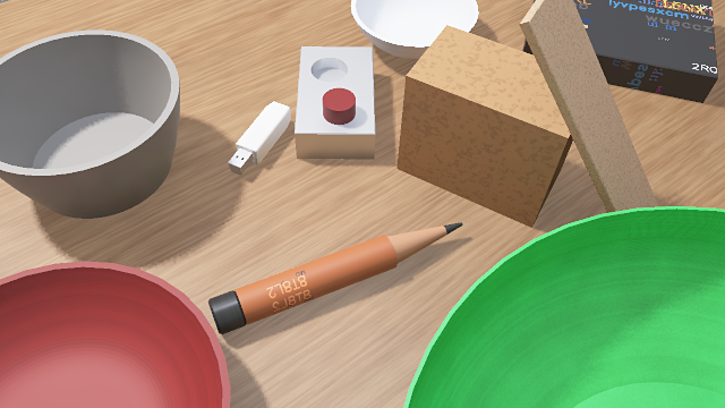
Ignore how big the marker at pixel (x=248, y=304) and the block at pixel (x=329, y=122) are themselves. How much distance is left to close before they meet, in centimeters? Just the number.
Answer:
6
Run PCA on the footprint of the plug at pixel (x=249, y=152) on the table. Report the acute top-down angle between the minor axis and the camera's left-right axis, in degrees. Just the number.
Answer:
24
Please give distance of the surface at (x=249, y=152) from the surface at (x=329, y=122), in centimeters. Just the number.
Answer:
5
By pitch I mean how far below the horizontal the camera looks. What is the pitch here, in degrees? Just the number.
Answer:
52
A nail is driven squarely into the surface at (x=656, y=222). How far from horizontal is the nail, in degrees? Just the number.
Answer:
4
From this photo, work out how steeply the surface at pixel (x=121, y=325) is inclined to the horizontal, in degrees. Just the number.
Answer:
34
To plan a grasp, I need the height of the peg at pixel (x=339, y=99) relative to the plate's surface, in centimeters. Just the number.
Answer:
1
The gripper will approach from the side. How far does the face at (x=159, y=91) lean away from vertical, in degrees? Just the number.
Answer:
16
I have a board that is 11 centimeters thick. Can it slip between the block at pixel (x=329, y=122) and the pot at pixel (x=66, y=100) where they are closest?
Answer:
no
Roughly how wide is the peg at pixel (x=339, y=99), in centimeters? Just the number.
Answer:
2
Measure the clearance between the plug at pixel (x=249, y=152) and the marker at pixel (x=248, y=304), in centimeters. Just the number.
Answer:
7
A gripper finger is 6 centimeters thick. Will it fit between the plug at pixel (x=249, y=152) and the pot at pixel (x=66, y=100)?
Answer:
no
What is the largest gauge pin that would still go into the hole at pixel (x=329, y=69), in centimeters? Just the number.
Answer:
2
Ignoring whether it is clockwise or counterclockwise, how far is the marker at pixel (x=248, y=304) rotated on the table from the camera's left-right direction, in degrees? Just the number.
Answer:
25
